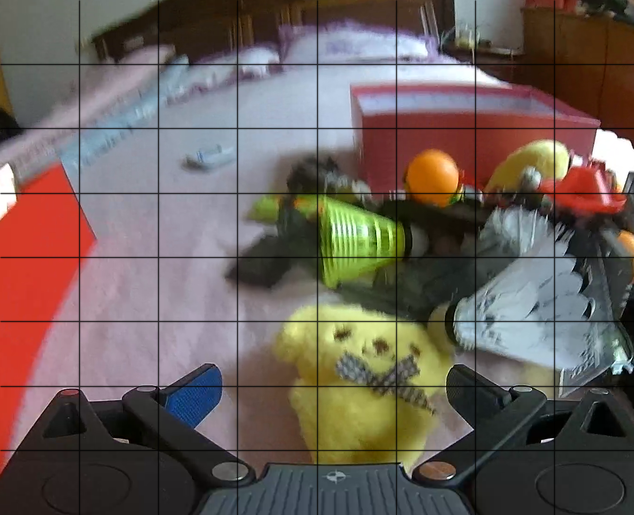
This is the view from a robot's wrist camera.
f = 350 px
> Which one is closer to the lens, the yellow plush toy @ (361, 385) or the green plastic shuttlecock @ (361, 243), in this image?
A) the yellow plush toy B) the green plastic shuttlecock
A)
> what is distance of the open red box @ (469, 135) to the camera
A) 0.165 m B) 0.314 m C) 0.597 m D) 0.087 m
B)
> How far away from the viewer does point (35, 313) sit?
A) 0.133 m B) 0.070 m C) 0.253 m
C)
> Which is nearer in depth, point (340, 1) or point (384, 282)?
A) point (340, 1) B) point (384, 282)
B)
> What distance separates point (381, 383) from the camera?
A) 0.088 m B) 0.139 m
B)
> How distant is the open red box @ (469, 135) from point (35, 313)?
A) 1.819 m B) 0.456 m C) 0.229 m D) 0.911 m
B)
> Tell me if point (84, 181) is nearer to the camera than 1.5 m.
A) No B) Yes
B)
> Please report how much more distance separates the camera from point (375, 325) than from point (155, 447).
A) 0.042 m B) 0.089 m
B)
